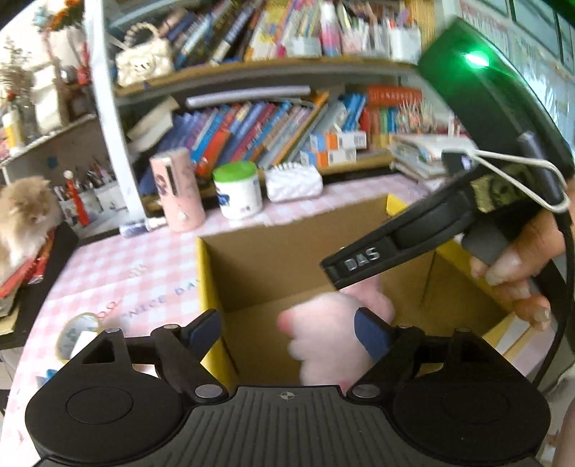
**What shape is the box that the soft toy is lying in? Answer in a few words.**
Rectangular, with an open top

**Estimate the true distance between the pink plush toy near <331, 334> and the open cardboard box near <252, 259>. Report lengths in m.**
0.13m.

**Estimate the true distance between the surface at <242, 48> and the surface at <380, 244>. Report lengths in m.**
0.63m.

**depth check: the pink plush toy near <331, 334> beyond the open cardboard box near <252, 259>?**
Nope.

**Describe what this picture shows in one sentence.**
A hand holds a black device with a gripper over an open box containing a pink soft toy, on a checked tablecloth in front of shelves full of books.

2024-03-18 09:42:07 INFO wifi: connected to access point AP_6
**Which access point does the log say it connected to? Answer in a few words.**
AP_6

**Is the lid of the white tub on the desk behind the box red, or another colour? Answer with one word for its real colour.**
Green

